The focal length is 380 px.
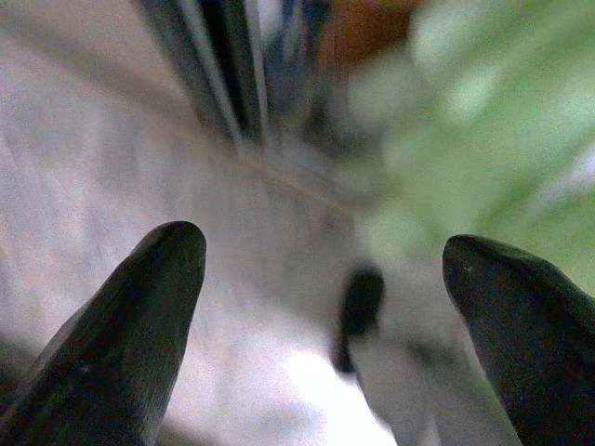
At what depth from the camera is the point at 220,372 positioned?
692 millimetres

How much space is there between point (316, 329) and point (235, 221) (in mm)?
237

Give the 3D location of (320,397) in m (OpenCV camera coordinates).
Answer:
(0.033, 0.306, 0.667)

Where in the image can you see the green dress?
(483,102)

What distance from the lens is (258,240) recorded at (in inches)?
25.65

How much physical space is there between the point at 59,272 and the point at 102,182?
7.37 inches

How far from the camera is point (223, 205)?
652mm

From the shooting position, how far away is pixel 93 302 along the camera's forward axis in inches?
2.55

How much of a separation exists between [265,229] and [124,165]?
27.6 centimetres

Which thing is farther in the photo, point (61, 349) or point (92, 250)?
point (92, 250)

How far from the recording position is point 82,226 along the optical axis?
67.3cm

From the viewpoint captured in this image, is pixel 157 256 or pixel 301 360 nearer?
pixel 157 256

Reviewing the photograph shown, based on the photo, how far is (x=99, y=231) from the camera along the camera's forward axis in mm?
671

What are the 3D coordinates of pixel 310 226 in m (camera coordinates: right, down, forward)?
(0.016, 0.002, 0.645)

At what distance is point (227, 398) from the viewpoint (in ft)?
2.27

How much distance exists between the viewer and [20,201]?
67.9 centimetres
